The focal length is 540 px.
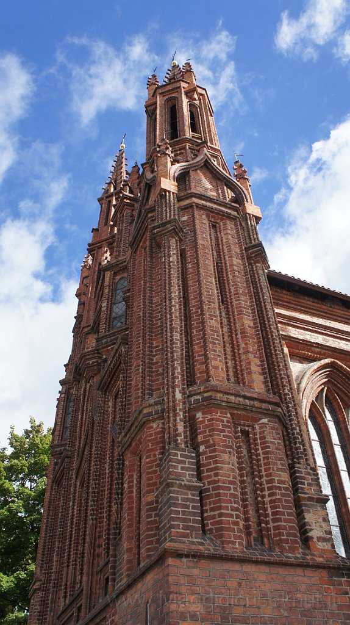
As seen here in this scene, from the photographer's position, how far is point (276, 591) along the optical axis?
6805 mm

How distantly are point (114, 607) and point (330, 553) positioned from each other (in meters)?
3.29

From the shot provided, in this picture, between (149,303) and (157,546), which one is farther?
(149,303)

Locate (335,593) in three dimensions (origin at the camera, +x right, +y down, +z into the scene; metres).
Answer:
(2.11, 3.70, 7.15)

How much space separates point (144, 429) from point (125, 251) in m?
11.3

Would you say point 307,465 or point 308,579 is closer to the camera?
point 308,579

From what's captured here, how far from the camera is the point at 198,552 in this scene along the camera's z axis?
6680mm

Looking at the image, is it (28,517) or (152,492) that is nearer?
(152,492)

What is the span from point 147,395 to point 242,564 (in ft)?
10.2

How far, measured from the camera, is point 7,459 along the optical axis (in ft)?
84.5

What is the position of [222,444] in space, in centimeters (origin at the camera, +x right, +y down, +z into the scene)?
(70, 195, 802)

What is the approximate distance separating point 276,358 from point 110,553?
14.6ft

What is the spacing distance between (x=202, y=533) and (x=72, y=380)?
1360cm

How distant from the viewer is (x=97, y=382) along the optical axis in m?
15.4

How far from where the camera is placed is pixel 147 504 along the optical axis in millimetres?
7793

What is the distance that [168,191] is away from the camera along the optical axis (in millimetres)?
12562

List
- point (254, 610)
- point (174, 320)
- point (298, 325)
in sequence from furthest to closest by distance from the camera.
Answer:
point (298, 325) > point (174, 320) > point (254, 610)

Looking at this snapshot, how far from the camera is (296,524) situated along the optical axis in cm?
775

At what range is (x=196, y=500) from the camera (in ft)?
24.0

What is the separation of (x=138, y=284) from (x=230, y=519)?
6118mm

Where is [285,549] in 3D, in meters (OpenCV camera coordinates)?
(1.50, 3.21, 7.37)

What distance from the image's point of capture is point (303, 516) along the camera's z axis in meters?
7.97

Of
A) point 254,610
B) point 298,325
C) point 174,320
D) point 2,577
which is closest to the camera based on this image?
point 254,610
